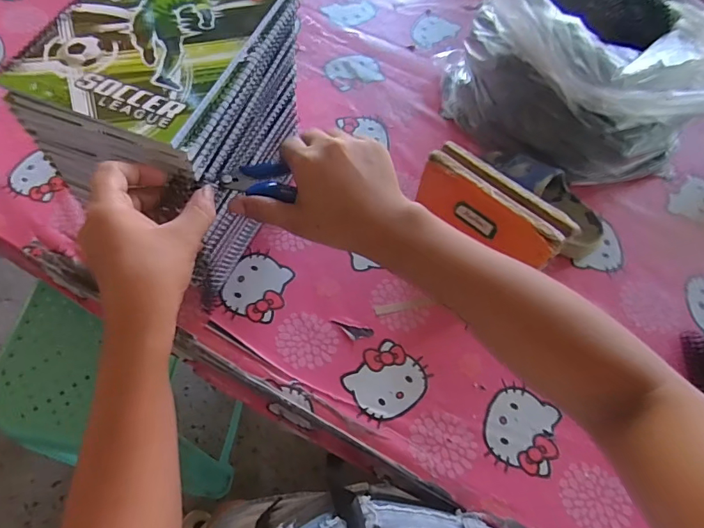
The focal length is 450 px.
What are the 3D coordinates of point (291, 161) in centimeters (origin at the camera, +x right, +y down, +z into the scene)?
(-4.6, -7.5, 33.7)

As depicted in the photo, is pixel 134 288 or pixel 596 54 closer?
pixel 134 288

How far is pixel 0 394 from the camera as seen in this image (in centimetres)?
66.9

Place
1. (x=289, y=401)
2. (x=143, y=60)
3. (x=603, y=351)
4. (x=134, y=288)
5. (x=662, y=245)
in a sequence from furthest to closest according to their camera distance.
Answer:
(x=662, y=245), (x=289, y=401), (x=143, y=60), (x=603, y=351), (x=134, y=288)

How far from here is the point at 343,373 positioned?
465mm

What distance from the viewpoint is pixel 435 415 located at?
453 mm

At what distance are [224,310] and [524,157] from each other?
1.325 feet

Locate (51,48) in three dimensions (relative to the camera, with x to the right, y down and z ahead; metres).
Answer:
(-0.222, -0.158, 0.332)

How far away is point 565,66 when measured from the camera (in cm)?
48.8

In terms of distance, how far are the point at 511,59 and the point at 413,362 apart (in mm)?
373

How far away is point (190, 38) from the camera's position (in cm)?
35.1

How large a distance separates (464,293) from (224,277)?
10.94 inches

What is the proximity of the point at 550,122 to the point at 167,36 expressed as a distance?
1.438 ft

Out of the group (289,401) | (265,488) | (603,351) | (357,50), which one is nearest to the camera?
(603,351)

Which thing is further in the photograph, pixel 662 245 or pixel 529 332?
pixel 662 245

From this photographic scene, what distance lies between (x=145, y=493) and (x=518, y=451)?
1.134 feet

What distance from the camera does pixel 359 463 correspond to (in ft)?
1.598

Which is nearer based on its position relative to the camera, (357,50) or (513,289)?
(513,289)

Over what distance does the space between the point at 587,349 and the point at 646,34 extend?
0.389m

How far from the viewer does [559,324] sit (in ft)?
1.010

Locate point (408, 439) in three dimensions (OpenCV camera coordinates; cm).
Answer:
(5.5, 17.4, 43.9)

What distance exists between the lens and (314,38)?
69.0 centimetres

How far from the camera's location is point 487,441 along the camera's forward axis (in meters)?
0.446
